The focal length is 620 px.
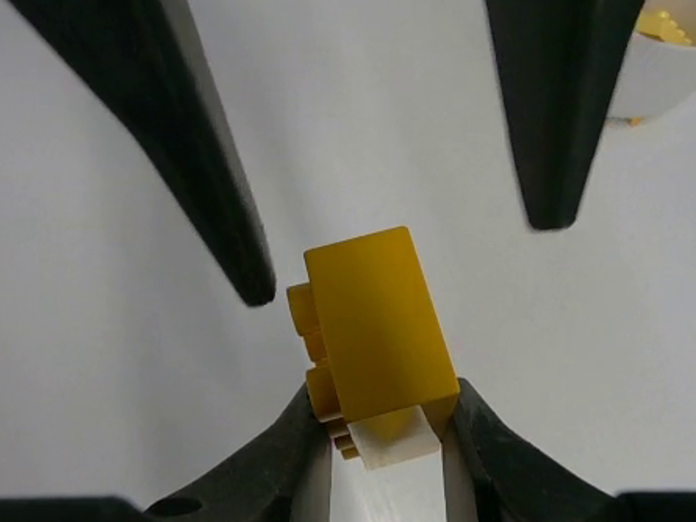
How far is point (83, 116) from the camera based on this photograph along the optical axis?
15.89 inches

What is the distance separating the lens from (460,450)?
0.320ft

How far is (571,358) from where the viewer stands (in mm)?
369

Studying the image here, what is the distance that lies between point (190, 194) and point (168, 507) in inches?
1.59

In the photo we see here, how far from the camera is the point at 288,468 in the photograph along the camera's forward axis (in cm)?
8.9

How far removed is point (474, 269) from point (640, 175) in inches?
5.75

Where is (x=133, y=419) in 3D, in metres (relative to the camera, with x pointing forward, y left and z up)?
(0.339, 0.116, -0.087)

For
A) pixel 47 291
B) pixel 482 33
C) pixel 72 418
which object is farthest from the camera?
pixel 482 33

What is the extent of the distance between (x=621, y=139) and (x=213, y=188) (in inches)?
16.25

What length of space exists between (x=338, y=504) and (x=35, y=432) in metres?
0.17

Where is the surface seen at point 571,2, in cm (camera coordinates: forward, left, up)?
(8.3, -3.0, 3.5)

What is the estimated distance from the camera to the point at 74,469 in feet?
1.07

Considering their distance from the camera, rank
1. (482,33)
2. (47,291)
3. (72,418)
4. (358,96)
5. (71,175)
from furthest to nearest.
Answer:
(482,33)
(358,96)
(71,175)
(47,291)
(72,418)

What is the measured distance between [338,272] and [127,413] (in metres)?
0.28

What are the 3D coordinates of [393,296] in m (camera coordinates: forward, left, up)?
(0.100, -0.007, -0.006)

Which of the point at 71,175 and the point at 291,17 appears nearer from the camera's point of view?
the point at 71,175

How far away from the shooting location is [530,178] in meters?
0.11

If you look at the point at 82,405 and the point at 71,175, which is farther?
the point at 71,175

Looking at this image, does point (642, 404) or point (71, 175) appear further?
point (71, 175)

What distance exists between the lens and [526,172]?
10.9 centimetres

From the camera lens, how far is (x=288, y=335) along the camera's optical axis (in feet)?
1.19

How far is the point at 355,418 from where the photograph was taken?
0.09 metres
